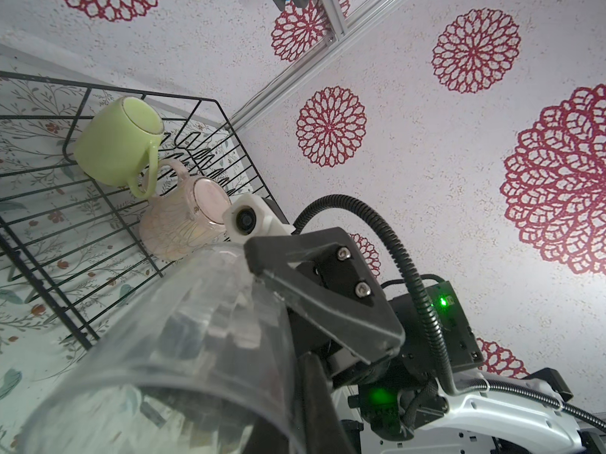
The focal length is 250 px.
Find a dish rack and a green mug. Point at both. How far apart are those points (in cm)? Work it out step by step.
Dish rack: pixel (58, 221), depth ≈ 32.5 cm
Green mug: pixel (119, 142), depth ≈ 32.9 cm
Difference across the image ≈ 12.2 cm
Depth difference = 32.9 - 32.5 = 0.4 cm
Straight-line distance = √(difference across the image² + depth difference²) = √(12.2² + 0.4²) = 12.2 cm
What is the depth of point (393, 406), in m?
0.222
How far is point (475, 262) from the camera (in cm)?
62.5
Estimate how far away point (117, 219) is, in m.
0.389
